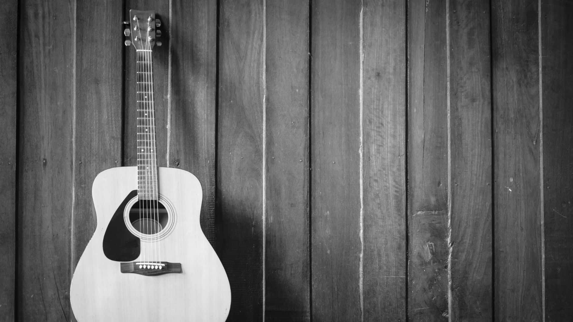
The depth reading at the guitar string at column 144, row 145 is 156 cm.
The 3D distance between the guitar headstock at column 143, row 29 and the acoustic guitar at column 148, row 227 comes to 58 cm.
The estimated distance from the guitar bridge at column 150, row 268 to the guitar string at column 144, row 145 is 35 cm.
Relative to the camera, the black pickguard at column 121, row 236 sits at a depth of 149 cm.
